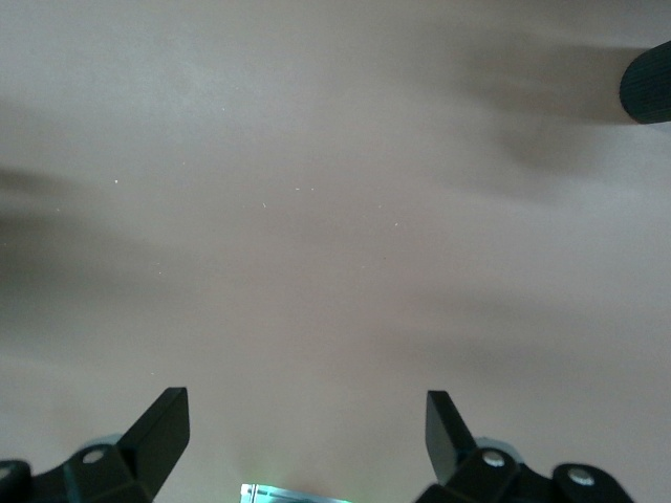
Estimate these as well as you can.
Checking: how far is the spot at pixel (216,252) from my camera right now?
61 centimeters
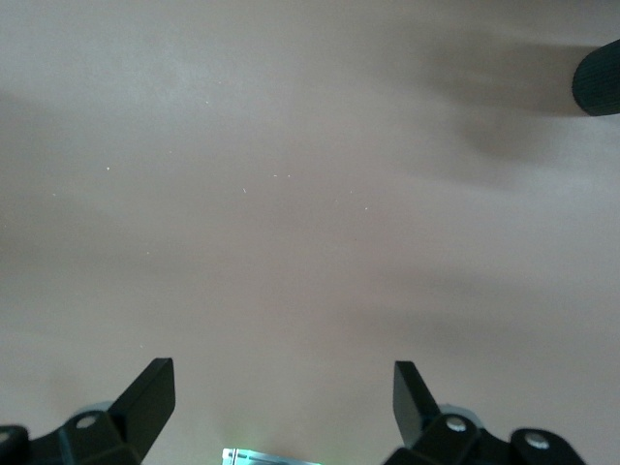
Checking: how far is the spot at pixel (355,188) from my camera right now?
59 centimeters
